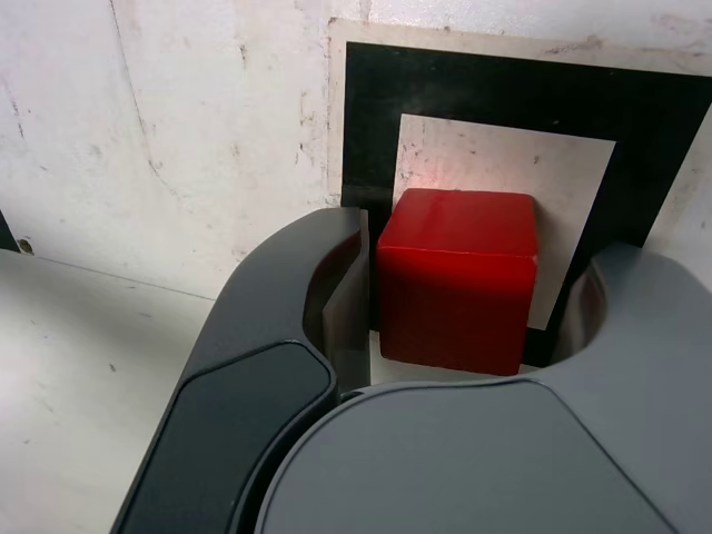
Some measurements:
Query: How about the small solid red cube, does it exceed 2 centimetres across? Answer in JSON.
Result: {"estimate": true}
